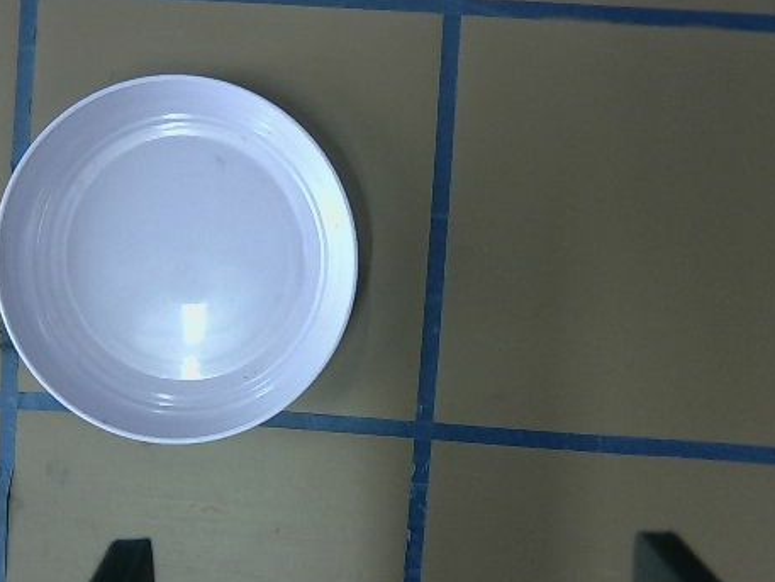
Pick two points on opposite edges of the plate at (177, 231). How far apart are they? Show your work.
Actual span ≈ 20.0 cm
Edges: (174, 75), (174, 442)
Span in the image = 442 - 75 = 367 px
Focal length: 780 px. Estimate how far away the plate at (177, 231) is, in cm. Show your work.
Depth = focal length · actual span / span in the image = 780 · 20.0 / 367 = 42.5 cm
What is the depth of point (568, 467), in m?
0.44
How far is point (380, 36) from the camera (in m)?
0.44
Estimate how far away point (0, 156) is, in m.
0.45
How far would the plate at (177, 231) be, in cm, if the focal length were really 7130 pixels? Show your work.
Depth = focal length · actual span / span in the image = 7130 · 20.0 / 367 = 388.6 cm
